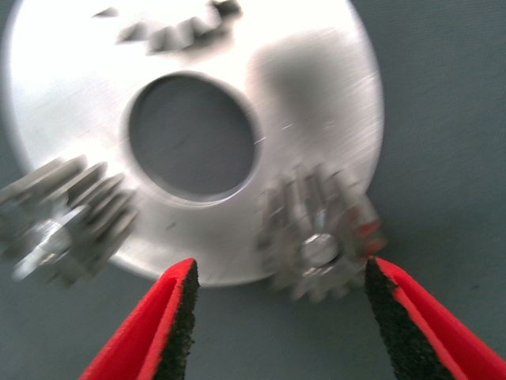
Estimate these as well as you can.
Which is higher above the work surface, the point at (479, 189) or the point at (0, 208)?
point at (0, 208)
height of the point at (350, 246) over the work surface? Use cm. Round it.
3
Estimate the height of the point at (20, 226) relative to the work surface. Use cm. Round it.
4
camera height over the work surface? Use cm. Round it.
12
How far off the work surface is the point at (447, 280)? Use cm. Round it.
0
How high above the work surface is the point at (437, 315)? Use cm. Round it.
7
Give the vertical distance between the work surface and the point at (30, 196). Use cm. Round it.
3
